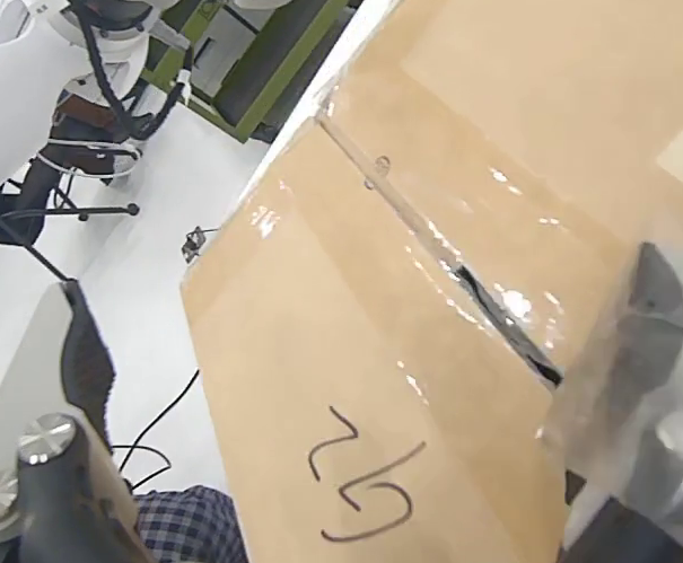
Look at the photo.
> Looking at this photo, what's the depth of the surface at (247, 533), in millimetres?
About 193 mm.
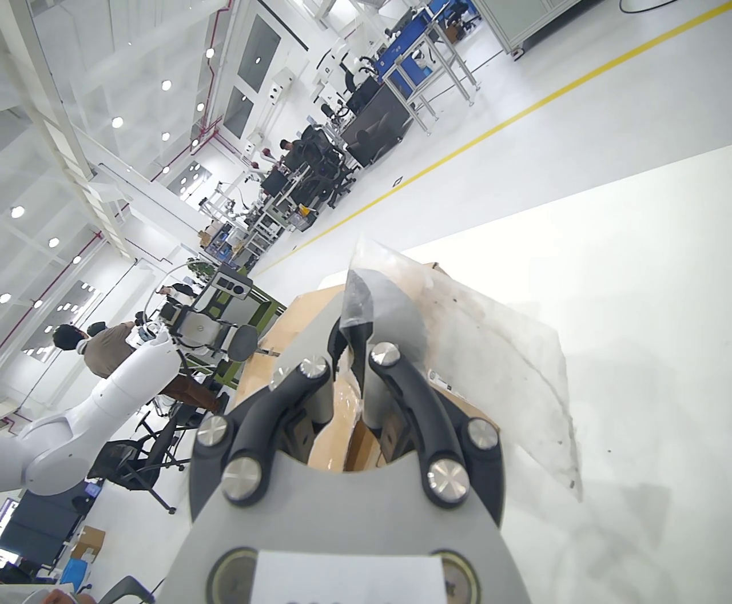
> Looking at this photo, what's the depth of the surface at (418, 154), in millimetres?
About 2852 mm.
